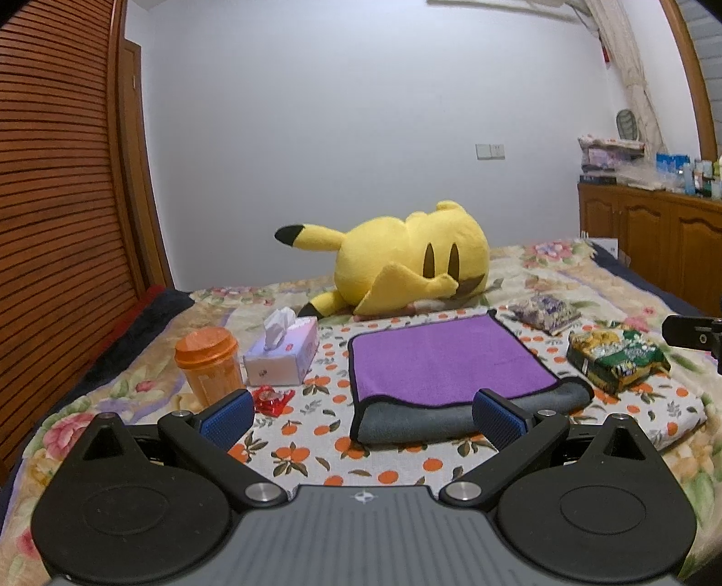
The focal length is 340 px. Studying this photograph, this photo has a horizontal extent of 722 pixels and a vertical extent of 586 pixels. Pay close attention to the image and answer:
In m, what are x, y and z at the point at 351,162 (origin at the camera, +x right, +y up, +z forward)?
(-0.053, 0.687, 1.696)

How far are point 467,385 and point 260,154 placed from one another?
1.668 m

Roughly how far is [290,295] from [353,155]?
3.300ft

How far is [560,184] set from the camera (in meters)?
1.694

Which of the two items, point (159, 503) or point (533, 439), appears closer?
point (159, 503)

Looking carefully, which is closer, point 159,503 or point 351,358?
point 159,503

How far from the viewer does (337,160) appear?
169.2cm

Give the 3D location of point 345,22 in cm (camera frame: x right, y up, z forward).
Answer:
(-9.1, 152.0, 144.6)

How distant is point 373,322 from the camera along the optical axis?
71.2 cm

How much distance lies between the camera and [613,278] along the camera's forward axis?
2.571 ft

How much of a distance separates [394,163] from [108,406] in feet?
5.416

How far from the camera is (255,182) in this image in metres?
1.720

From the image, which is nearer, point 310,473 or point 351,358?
point 310,473

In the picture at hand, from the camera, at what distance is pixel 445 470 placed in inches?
11.76

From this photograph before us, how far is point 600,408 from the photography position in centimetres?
31.9

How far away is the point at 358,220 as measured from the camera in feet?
5.861

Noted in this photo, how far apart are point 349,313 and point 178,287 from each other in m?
1.547

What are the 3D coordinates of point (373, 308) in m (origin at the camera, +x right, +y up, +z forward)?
(0.027, -0.035, 0.740)

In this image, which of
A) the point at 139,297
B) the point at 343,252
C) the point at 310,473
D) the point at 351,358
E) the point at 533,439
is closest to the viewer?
the point at 533,439

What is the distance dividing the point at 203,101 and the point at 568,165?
215.7 cm

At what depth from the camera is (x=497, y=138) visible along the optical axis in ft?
5.382

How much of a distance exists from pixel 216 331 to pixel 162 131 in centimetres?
188.6

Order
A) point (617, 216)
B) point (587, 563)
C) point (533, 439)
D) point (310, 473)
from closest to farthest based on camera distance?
point (587, 563) → point (533, 439) → point (310, 473) → point (617, 216)
